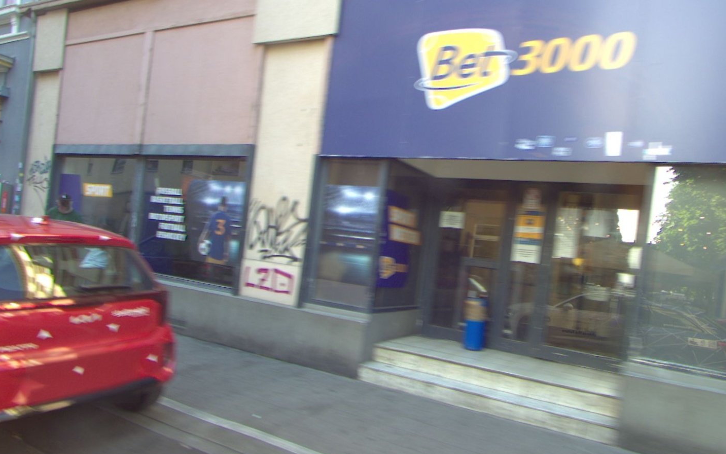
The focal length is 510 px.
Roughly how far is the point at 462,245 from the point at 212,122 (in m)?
6.10

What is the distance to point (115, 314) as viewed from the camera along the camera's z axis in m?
3.62

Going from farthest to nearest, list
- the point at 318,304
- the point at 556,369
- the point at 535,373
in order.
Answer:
the point at 318,304
the point at 556,369
the point at 535,373

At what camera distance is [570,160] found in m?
4.74

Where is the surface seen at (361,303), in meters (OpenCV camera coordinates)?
(-0.01, 0.86, 5.90)

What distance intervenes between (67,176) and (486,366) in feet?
26.0

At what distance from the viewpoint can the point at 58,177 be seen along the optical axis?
30.7ft

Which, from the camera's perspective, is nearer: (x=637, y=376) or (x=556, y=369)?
(x=637, y=376)

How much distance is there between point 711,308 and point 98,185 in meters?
10.1

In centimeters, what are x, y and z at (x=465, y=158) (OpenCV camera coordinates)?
(107, -67, 529)

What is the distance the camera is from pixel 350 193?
241 inches

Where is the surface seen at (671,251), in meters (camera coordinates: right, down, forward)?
(2.81, 0.21, 4.49)

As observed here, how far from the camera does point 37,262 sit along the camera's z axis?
11.7 ft

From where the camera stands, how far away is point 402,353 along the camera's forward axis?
5697mm

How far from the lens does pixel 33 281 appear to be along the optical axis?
341 cm

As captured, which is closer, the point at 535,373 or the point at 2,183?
the point at 535,373

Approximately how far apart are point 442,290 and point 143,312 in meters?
4.32

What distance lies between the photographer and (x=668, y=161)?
4316 millimetres

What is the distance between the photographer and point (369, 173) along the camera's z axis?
6.29 meters

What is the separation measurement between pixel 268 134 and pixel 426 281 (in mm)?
2811

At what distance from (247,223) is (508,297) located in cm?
351

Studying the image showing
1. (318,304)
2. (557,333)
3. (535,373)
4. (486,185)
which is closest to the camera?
(535,373)

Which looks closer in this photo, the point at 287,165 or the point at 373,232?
the point at 373,232
